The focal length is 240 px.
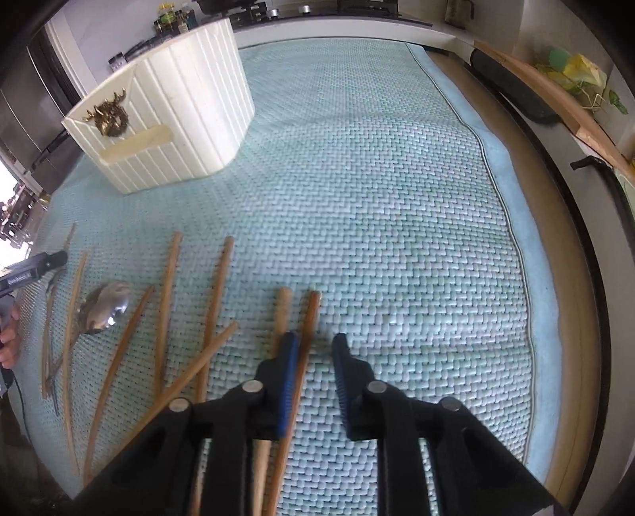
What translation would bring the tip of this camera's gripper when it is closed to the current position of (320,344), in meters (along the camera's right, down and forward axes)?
(0.002, 0.002, 0.002)

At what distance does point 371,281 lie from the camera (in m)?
0.14

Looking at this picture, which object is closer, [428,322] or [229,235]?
[428,322]

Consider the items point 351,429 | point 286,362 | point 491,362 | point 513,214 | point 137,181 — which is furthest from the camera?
point 137,181

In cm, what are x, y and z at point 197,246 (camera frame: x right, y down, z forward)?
(-8.5, -2.0, 16.2)

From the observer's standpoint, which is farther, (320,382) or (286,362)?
(320,382)

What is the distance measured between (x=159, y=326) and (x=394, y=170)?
21.3 centimetres

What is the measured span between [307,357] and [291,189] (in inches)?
4.66

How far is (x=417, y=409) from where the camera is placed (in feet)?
0.21

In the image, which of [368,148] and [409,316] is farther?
[368,148]

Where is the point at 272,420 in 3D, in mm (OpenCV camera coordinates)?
(-13, 44, 64)

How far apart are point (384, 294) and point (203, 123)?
0.18 meters

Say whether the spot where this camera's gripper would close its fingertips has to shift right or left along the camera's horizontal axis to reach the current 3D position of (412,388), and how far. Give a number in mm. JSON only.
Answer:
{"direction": "right", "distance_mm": 53}

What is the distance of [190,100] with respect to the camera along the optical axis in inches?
4.84

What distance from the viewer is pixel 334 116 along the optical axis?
21.0cm

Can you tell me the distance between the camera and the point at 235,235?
163mm

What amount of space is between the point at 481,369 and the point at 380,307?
76 millimetres

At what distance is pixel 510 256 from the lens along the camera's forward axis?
13.7 centimetres

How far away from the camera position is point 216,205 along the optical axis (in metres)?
0.18

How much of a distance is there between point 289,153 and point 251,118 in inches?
3.15

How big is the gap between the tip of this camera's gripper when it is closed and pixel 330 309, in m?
0.02

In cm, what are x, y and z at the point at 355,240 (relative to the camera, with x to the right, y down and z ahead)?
(2.6, -2.2, 15.5)

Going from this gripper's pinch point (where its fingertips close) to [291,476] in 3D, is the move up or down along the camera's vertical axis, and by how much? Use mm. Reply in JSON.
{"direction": "down", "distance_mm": 76}

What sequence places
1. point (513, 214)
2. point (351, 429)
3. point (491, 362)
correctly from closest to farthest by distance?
point (351, 429)
point (491, 362)
point (513, 214)

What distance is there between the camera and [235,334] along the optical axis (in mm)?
137

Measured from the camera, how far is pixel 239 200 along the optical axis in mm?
176

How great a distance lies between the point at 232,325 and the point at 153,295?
0.07 meters
